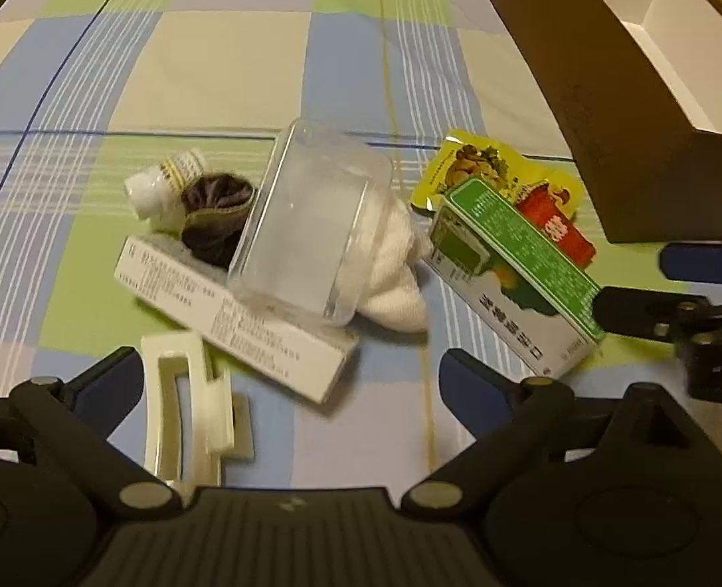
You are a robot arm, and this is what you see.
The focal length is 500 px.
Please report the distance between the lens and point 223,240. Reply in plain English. That's 236 millimetres.
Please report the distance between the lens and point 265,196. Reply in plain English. That's 234 millimetres.
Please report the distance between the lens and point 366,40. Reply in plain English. That's 405 millimetres.
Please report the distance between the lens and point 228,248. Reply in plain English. That's 242 millimetres.
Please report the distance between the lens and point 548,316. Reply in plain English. That's 244 millimetres.
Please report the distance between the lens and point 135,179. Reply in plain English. That's 238 millimetres.
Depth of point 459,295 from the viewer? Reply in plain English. It's roughly 296 millimetres from the lens.
